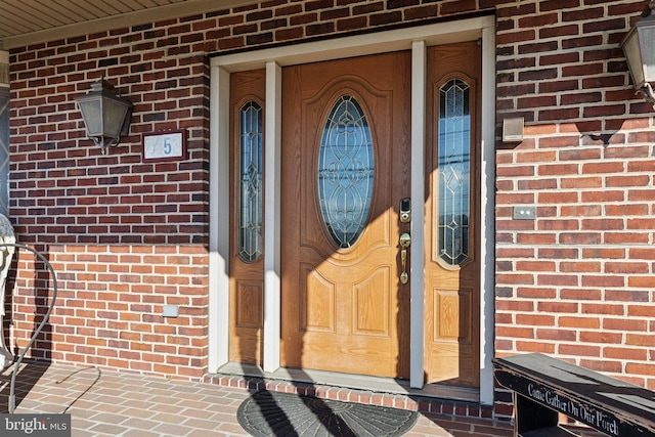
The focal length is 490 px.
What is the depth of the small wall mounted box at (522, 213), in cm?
268.6
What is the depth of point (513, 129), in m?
2.68
